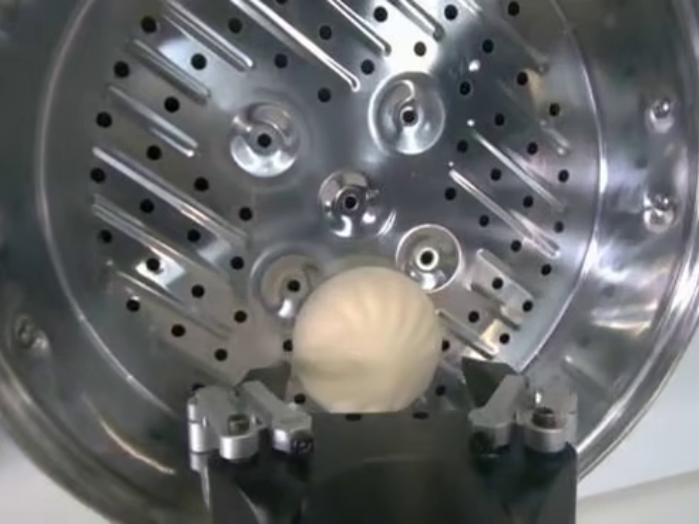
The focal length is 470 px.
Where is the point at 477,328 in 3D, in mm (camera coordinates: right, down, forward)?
(75, 39, 270)

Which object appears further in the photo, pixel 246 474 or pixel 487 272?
pixel 487 272

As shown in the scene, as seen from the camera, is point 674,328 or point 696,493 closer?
point 674,328

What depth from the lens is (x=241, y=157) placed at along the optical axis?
0.764 ft

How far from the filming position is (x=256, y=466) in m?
0.141

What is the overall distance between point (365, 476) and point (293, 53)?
18.9 centimetres

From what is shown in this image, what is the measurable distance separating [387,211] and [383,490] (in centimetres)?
15.4

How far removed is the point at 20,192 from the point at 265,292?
11.2 cm

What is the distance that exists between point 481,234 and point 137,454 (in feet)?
0.690

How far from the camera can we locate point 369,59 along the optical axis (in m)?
0.233

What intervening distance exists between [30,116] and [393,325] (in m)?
0.180

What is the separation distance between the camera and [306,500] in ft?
0.411

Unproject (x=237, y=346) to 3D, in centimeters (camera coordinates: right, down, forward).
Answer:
(-6.1, 4.6, 25.7)

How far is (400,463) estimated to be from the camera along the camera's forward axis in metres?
0.136

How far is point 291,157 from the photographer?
0.237 meters

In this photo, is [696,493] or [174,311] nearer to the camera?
[174,311]

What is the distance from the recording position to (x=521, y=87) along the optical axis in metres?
0.245

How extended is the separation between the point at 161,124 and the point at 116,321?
9.5 cm

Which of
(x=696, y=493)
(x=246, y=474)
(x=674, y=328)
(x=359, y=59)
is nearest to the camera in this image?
(x=246, y=474)

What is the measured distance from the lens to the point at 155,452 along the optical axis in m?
0.234

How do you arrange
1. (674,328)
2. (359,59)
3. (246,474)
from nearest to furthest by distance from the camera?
(246,474) → (674,328) → (359,59)

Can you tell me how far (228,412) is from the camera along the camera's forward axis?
0.524 feet

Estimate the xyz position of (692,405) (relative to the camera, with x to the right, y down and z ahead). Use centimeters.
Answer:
(37.7, 15.7, 49.5)
